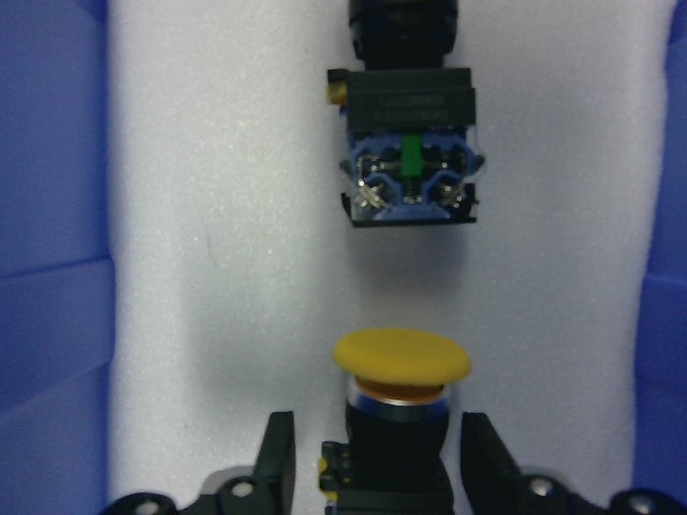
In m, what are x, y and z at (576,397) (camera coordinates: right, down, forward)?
(0.075, 0.045, 0.162)

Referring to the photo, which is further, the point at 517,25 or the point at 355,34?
the point at 517,25

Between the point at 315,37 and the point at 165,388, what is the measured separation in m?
0.121

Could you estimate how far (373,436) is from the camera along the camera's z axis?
13.5cm

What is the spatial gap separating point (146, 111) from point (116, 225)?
0.037 meters

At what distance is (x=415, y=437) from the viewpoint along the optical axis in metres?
0.133

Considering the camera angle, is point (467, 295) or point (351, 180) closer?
point (351, 180)

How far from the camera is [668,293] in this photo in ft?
0.481

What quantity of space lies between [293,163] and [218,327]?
5.8 cm

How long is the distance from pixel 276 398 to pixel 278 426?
0.058 feet

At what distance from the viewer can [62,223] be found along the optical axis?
0.438 ft

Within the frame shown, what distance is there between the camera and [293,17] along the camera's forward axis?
0.497ft

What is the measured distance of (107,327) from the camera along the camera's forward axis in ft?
0.509

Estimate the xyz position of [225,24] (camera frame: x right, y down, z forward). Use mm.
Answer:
(-37, -72, 151)

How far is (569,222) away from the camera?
15.7 cm

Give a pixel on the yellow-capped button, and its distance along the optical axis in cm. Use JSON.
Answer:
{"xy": [399, 403], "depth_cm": 13.2}

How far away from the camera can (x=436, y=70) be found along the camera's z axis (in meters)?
0.123
